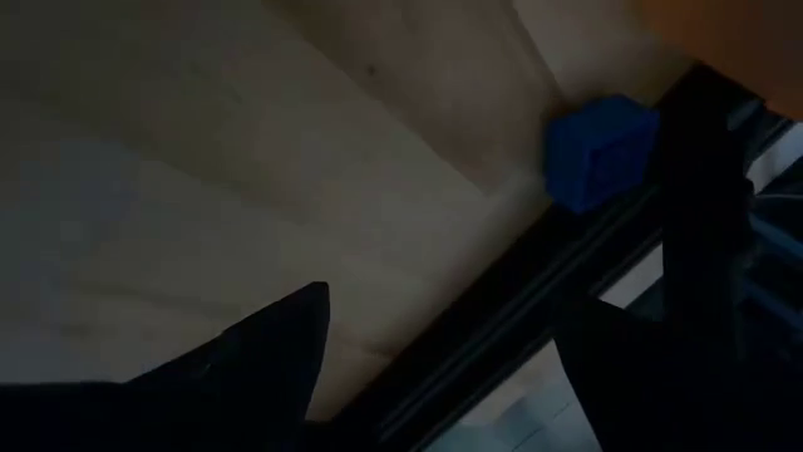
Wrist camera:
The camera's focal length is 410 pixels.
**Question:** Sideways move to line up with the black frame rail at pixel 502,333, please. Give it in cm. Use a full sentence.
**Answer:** Laterally, the black frame rail at pixel 502,333 lies away from the gripper tips by 4 cm right.

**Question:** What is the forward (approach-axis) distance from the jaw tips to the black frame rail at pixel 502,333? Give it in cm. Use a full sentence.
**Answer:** In the gripper's forward direction, the gap from the tips to the black frame rail at pixel 502,333 measures 7 cm.

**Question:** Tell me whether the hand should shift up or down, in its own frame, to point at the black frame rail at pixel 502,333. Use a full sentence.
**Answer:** In gripper coordinates, the vertical direction toward the black frame rail at pixel 502,333 is down.

